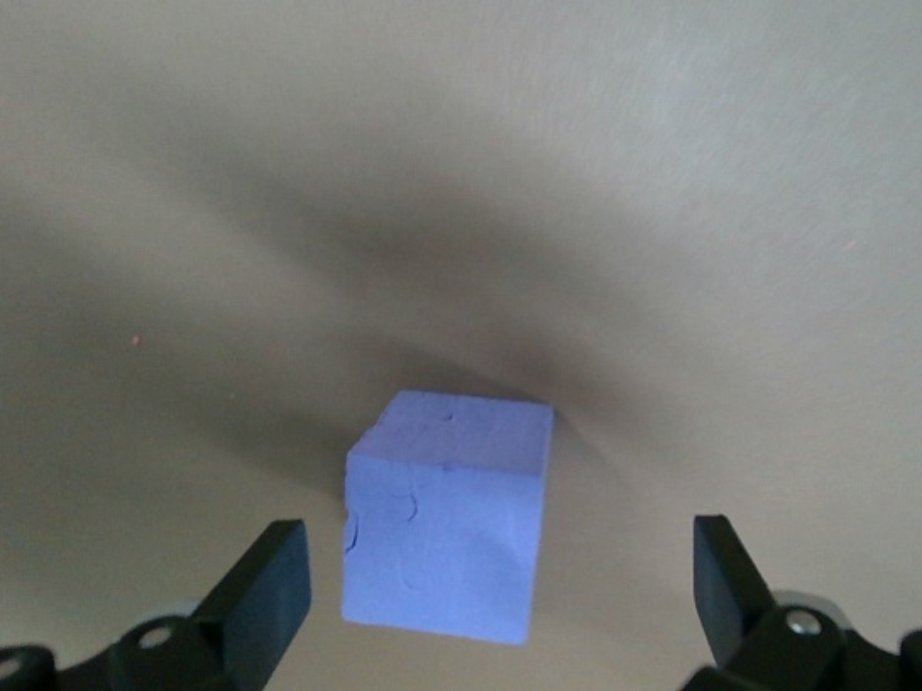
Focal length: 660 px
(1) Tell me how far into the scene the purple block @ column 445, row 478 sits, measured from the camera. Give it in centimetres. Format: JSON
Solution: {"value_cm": 19.4}
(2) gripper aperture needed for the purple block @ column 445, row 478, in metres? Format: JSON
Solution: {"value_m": 0.058}
